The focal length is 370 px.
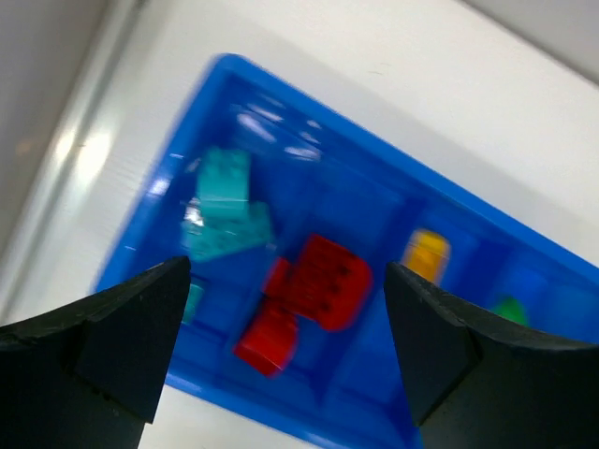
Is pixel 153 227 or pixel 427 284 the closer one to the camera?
pixel 427 284

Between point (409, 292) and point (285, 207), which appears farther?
point (285, 207)

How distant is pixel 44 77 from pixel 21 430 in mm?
273

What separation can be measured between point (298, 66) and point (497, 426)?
292 millimetres

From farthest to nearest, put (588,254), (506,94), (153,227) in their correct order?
(588,254), (506,94), (153,227)

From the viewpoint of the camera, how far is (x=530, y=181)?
1.114 ft

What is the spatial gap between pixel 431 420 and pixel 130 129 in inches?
11.29

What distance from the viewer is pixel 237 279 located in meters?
0.305

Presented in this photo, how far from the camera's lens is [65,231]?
291 mm

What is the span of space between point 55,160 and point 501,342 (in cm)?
33.1

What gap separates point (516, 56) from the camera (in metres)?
0.327

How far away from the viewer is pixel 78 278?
0.294 metres

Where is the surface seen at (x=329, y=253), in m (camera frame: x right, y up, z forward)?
(0.024, -0.021, 0.291)

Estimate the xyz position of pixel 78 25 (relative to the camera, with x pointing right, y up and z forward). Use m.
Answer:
(-0.164, 0.150, 0.269)

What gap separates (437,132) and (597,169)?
6.63 inches

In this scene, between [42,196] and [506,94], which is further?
[506,94]

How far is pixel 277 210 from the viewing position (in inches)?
11.96

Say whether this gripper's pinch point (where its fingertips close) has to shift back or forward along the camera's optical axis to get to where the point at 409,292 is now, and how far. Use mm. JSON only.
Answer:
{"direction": "back", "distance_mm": 35}

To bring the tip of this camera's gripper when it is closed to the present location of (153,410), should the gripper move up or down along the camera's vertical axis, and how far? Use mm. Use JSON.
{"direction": "down", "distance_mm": 42}

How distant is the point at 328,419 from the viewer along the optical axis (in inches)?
10.39

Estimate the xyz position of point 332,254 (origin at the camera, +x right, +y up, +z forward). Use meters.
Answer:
(0.026, -0.021, 0.292)

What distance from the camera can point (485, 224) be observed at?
259mm

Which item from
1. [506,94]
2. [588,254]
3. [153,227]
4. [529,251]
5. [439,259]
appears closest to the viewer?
[153,227]

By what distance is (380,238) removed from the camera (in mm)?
316

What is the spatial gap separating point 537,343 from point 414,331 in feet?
0.151

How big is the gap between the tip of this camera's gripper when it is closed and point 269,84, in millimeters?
124

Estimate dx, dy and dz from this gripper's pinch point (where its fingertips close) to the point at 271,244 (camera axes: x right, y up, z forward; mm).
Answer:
(-17, 3, 156)
